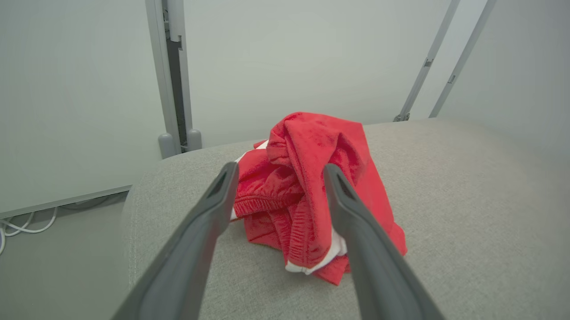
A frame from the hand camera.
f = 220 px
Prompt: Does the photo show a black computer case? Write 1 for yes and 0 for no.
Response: 0

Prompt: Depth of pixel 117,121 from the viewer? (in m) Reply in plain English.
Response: Estimated at 0.543 meters.

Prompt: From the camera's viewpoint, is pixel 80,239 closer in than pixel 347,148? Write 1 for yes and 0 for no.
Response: 0

